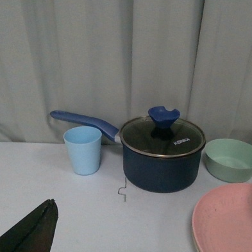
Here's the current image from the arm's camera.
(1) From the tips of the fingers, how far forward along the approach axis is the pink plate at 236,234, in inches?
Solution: ~8.0in
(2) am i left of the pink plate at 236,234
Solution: yes
